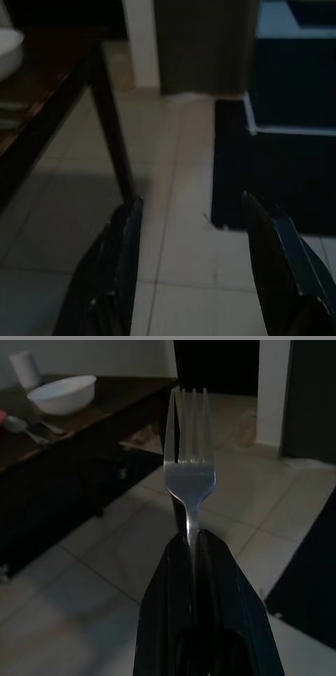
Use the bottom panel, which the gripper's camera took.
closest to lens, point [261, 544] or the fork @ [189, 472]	the fork @ [189, 472]
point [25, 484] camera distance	44.3 cm
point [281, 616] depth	84.4 cm
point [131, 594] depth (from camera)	99.1 cm
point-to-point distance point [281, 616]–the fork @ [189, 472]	85.4 cm
